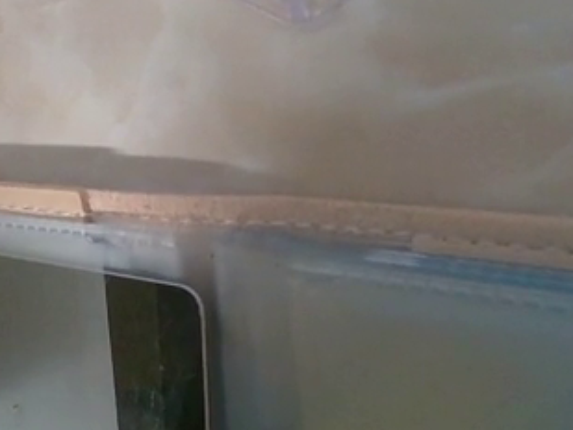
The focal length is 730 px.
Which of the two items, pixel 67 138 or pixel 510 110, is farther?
pixel 67 138

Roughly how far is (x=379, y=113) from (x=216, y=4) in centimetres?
2.3

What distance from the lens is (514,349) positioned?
0.079 m

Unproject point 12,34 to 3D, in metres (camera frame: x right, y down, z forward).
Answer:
(-0.039, -0.026, 0.100)

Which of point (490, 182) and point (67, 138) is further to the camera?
point (67, 138)

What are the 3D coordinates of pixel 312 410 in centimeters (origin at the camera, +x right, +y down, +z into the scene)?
(0.3, 2.4, 9.0)

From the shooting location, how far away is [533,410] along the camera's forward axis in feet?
0.260

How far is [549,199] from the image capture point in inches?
2.92

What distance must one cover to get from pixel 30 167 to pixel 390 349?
0.188 ft

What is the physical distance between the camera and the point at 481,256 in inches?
3.07

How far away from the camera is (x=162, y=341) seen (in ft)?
0.301

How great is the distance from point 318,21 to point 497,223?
0.093ft

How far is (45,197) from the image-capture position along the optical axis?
0.103 m

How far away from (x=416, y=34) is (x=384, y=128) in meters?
0.010

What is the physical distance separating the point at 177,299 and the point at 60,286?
20 millimetres

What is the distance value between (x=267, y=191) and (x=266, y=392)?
0.084 feet

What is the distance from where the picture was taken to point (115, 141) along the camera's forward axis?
0.096 m

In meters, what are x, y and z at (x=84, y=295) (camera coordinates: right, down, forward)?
(-0.027, 0.011, 0.097)

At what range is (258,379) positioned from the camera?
3.63 inches

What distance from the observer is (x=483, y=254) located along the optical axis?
0.256 ft
